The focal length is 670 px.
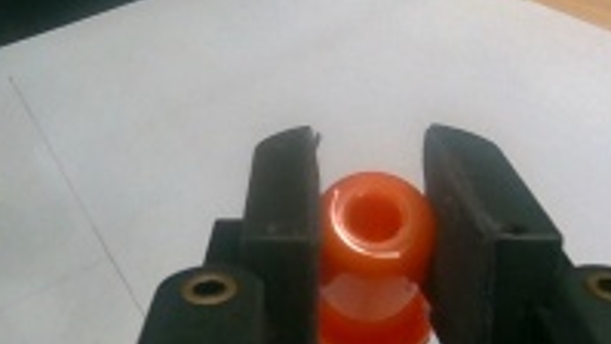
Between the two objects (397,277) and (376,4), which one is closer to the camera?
(397,277)

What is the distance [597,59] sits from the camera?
359 mm

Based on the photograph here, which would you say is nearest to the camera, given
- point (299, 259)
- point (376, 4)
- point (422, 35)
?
point (299, 259)

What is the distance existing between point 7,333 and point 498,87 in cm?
25.7

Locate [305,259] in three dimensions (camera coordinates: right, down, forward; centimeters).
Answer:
(0.0, 1.0, 7.6)

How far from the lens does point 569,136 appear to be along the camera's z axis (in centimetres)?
30.9

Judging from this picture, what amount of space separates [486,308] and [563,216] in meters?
0.208

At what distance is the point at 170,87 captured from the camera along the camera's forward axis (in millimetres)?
388

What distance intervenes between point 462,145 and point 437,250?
0.052 feet

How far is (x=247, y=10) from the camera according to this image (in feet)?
1.488

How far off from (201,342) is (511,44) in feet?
1.165

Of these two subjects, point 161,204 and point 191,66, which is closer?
point 161,204

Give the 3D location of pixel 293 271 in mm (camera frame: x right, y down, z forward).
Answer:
(-1, 11, 76)

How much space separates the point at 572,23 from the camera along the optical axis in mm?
393

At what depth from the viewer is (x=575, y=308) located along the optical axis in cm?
6.8

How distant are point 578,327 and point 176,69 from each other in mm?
360

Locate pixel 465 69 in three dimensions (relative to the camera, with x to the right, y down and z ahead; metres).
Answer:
(0.088, -0.057, 0.365)

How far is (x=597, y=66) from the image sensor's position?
354mm

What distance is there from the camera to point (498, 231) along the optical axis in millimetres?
75

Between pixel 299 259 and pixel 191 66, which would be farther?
pixel 191 66

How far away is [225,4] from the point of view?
1.528 feet

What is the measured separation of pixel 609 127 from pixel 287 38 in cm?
19.7

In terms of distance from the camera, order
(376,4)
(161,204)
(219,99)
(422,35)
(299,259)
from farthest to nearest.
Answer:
(376,4) → (422,35) → (219,99) → (161,204) → (299,259)
